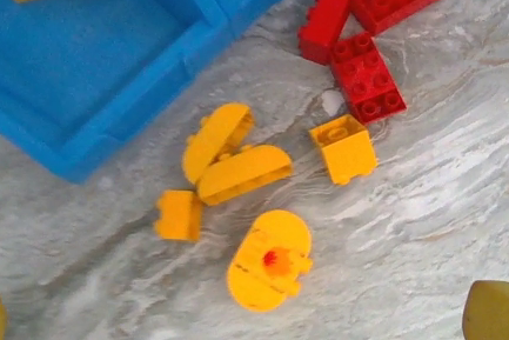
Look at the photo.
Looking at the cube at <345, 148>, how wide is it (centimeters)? 3.3 cm.
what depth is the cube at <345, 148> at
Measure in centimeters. 29.6 cm.
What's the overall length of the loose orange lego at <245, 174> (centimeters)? 6.2 cm.
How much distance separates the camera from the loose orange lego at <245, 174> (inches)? 11.8 in.
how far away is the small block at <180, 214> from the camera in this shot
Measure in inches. 11.7 in.
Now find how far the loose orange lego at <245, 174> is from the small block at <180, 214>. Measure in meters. 0.049 m.
